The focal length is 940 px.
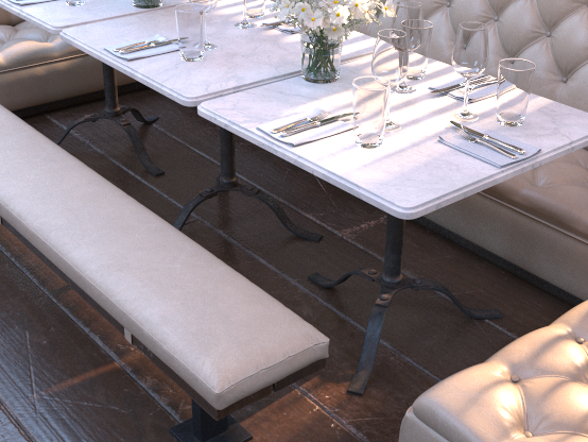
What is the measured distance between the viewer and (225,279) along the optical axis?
225 centimetres

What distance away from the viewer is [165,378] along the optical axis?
8.36 feet

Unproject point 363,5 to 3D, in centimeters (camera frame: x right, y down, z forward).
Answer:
(19, -57, 249)

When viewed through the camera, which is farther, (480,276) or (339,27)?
(480,276)

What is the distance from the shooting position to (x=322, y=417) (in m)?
2.42

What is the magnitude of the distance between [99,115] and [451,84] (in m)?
1.71

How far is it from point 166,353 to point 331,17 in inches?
38.9

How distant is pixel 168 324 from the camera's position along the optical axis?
2086 mm

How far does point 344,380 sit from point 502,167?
76 centimetres

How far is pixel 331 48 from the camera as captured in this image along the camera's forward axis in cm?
260

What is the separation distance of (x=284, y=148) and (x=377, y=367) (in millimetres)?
720

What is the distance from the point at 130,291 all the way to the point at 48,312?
0.72 meters

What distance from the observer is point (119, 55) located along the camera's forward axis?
2.83 m

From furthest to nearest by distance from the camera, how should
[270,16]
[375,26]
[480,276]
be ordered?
[375,26] → [270,16] → [480,276]

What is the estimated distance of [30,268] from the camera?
3.04m

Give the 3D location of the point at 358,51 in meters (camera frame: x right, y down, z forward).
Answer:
(0.20, -0.53, 2.92)

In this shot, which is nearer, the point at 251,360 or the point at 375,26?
the point at 251,360

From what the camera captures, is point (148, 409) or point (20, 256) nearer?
point (148, 409)

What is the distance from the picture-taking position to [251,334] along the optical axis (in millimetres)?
2053

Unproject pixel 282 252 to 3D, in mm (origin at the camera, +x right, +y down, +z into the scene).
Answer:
(-37, 105, 3154)

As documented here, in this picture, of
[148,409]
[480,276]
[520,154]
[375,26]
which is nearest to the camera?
[520,154]

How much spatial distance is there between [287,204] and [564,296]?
3.52 feet

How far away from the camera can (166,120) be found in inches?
164
